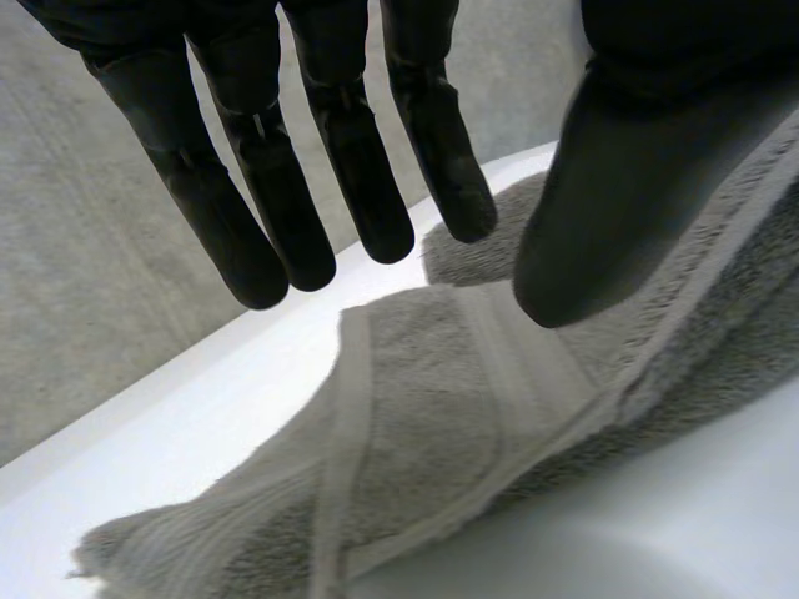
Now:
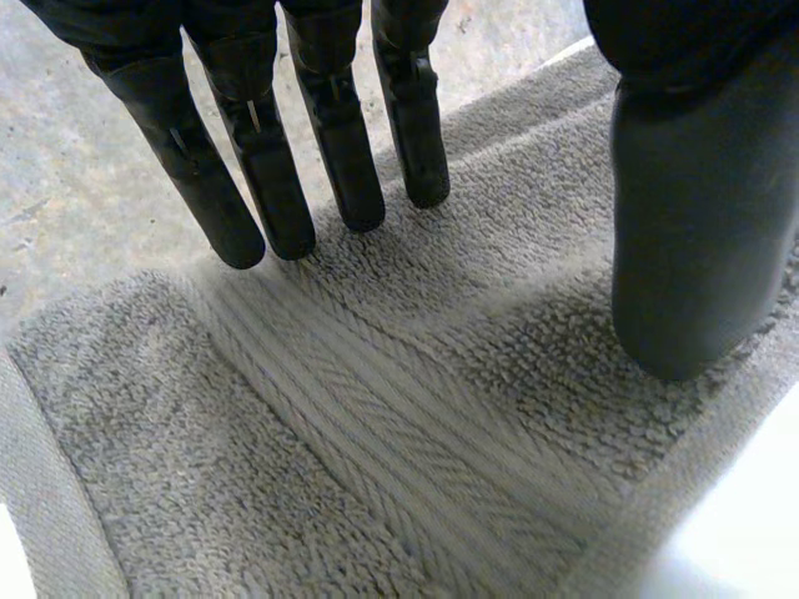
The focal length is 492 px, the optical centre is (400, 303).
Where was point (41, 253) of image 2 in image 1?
out of view
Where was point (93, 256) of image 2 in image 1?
[36, 353]
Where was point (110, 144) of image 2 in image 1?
[60, 264]
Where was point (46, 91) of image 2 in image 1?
[11, 225]
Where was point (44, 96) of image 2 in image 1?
[9, 229]
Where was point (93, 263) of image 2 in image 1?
[36, 359]
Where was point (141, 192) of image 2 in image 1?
[83, 301]
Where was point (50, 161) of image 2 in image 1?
[8, 279]
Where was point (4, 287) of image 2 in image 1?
out of view
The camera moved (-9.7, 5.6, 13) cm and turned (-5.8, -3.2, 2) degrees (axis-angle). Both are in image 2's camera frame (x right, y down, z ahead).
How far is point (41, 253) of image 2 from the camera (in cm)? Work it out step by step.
In image 1: out of view, so can't triangulate
Estimated depth ≈ 41.7 cm
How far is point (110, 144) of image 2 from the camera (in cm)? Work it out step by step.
In image 1: (60, 264)
Lens distortion: small
With the camera's turn undone = (60, 264) rotated by (5.8, 3.2, -2) degrees = (94, 227)
Parallax in y = 227 - 144 = 83 px
Pixels from centre = 227 - 303 = -76 px
Depth = (focal length · move down - pixels from centre · move ahead) / parallax = (492 · 5.6 - (-76) · 13) / 83 = (2755.2 - (-988)) / 83 = 3743.2 / 83 = 45.1 cm
